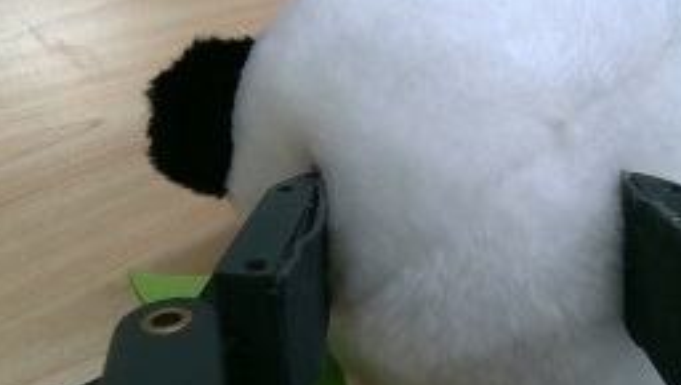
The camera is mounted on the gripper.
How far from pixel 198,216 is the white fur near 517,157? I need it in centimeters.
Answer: 11.2 cm
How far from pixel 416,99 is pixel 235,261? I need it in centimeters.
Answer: 3.8 cm
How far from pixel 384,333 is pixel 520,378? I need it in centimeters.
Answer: 2.4 cm
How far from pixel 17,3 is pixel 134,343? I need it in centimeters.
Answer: 19.8 cm
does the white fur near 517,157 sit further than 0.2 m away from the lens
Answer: No
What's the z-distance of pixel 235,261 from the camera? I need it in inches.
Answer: 3.0 in
